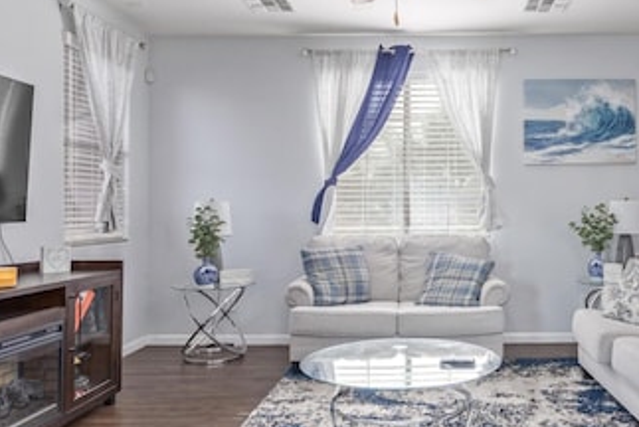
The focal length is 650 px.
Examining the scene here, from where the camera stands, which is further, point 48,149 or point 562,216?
point 562,216

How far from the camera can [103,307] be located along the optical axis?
4196 mm

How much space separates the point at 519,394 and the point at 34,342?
2719 mm

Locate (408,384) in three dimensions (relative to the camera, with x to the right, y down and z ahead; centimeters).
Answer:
(41, 78, 295)

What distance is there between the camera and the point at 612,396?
146 inches

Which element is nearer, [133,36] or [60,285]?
[60,285]

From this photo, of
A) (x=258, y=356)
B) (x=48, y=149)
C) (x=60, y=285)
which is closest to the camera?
(x=60, y=285)

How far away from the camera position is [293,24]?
5.47 meters

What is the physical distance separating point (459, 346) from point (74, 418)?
7.08 feet

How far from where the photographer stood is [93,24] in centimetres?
500

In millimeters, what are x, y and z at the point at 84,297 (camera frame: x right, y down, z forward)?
(-1307, 475, 3975)

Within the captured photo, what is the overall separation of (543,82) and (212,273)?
321cm

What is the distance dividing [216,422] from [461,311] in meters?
1.84

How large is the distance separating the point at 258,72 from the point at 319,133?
0.78 meters

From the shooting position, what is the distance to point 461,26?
17.5 feet

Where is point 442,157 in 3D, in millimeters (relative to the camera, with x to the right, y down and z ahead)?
(1098, -502, 5658)

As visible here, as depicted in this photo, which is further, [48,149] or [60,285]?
[48,149]

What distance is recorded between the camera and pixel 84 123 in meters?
5.10

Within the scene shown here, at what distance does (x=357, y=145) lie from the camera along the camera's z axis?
18.5 feet

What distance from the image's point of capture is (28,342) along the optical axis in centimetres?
346

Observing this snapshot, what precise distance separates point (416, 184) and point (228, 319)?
2.02 metres

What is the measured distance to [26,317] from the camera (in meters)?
3.44

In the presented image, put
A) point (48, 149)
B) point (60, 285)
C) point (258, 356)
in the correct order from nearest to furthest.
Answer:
point (60, 285), point (48, 149), point (258, 356)
